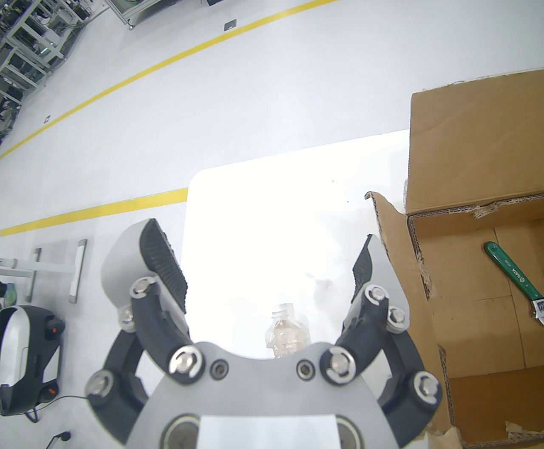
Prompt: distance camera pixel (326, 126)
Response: Roughly 1161 mm

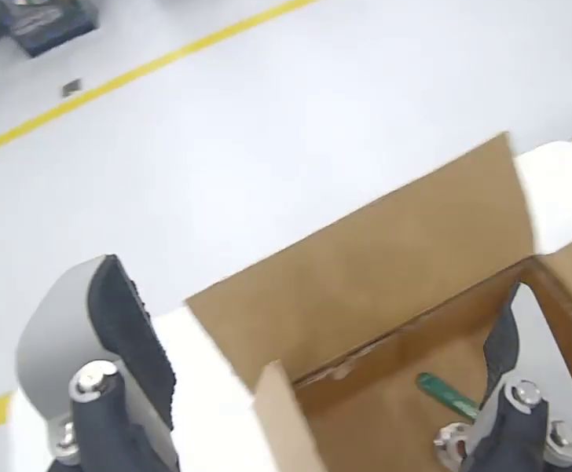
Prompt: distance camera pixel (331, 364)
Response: Roughly 346 mm

